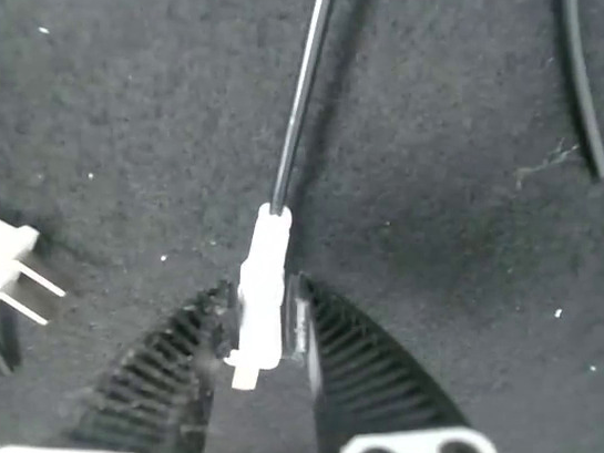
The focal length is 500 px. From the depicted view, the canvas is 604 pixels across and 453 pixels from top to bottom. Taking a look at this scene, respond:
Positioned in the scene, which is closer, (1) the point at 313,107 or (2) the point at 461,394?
(1) the point at 313,107

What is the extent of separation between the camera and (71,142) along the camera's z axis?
115 mm

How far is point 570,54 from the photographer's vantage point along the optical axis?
4.12 inches

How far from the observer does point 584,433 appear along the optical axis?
15.6 cm

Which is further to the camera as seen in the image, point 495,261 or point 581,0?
point 495,261

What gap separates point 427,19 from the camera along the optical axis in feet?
0.335

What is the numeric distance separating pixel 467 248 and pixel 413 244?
1.3 centimetres

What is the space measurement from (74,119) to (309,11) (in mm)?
57

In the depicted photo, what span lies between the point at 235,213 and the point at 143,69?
0.125ft

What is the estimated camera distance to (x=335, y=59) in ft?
0.347

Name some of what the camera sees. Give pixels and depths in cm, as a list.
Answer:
- plug (266,251): 11.9 cm

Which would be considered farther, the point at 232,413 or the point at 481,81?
the point at 232,413

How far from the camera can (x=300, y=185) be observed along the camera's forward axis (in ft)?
0.390

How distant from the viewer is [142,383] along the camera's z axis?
0.305 feet

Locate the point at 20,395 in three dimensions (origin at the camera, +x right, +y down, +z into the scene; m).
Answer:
(-0.087, 0.052, 0.152)

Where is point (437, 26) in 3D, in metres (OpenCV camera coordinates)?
(0.027, -0.041, 0.103)

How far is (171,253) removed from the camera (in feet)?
0.419

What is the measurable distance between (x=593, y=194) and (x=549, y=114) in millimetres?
24
